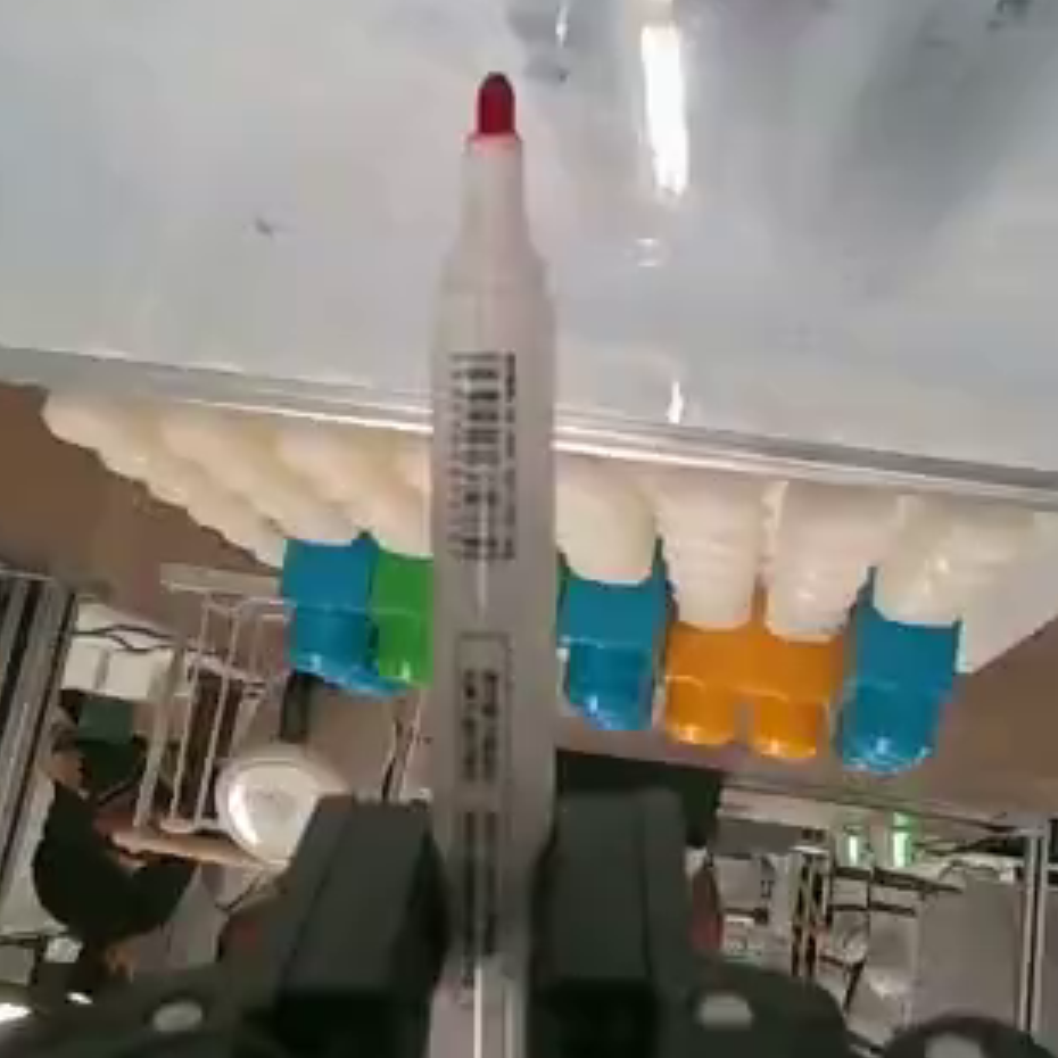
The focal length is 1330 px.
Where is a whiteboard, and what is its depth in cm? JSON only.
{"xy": [1015, 22], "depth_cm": 14.5}
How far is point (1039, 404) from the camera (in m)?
0.247
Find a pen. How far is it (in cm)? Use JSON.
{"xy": [472, 602], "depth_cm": 12.5}
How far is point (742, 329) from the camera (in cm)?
23.7
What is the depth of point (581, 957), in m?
0.111
